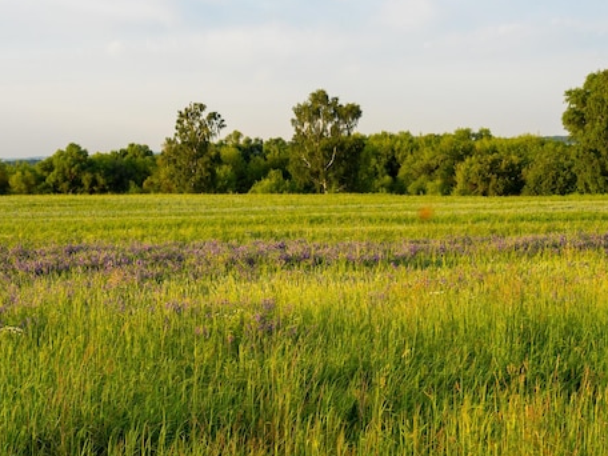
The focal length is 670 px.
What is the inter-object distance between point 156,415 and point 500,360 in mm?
2625

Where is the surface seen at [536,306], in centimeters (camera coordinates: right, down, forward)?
(231, 78, 653)

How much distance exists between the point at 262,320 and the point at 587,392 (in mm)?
2960

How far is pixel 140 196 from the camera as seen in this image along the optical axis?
5293 centimetres

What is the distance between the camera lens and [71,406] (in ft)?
12.9

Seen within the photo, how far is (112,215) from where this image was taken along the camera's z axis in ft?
90.7

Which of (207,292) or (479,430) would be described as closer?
(479,430)

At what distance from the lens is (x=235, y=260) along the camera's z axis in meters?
12.1

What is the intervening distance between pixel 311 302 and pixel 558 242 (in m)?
9.73

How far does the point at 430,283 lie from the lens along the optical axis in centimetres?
830

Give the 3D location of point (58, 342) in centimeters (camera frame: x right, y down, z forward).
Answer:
(-192, 89, 529)

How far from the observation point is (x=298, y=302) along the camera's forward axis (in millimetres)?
7103

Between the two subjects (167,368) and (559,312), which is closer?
(167,368)

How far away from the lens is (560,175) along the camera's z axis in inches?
2656

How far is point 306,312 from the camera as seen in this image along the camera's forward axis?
6.53 m

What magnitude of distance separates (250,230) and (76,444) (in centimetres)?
1522

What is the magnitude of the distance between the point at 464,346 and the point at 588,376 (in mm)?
936

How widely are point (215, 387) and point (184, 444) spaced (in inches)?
40.6

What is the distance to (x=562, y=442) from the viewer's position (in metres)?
3.36

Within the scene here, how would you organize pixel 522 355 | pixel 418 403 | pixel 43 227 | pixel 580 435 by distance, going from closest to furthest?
1. pixel 580 435
2. pixel 418 403
3. pixel 522 355
4. pixel 43 227

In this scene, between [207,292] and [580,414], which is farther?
[207,292]

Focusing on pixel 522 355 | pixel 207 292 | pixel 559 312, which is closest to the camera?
pixel 522 355

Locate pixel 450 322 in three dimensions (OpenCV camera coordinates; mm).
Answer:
(1322, 852, 5978)
